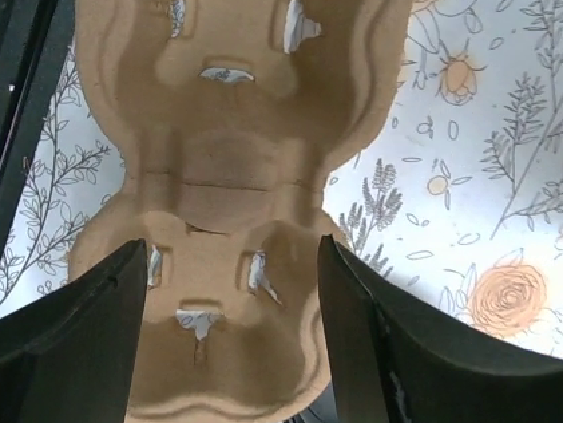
Query: Estimate the camera's range to the point at column 262, row 379. (in cm) A rough figure will do. Tell me briefly.
Result: Estimated at 23 centimetres.
Query: Estimate the camera's range to the point at column 135, row 213. (in cm) A rough figure will do. Tell me briefly.
Result: Estimated at 18 centimetres.
Query: Estimate the camera's range to the point at column 270, row 27. (in cm) A rough figure will do. Tell me briefly.
Result: Estimated at 20 centimetres.
Query: Estimate the camera's range to the point at column 329, row 291. (in cm) A rough figure will do. Tell me briefly.
Result: Estimated at 13 centimetres.
